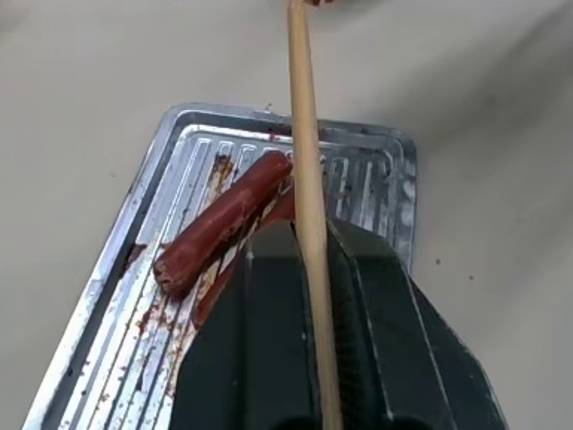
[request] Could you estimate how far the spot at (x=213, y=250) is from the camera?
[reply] 0.26 m.
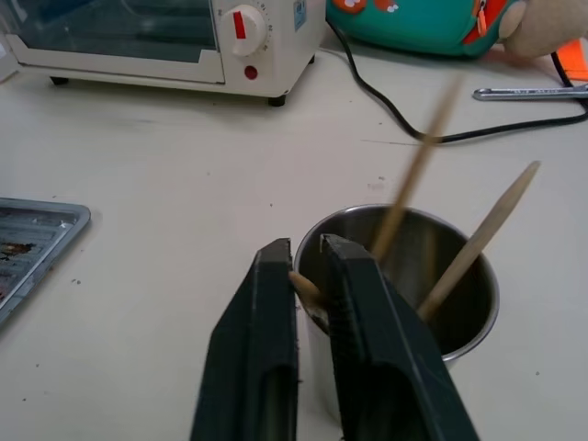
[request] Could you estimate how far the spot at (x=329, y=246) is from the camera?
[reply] 0.09 m.
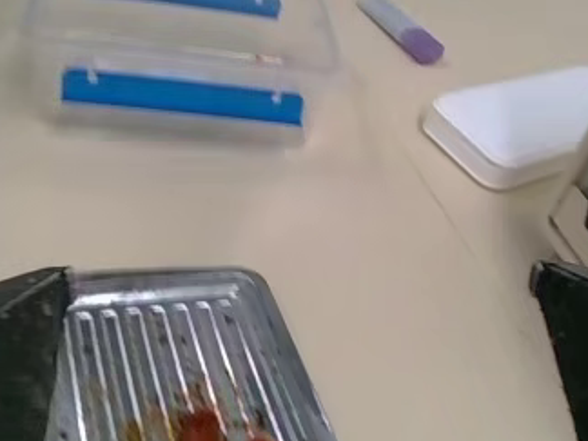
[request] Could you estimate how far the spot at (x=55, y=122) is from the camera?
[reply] 0.48 m.
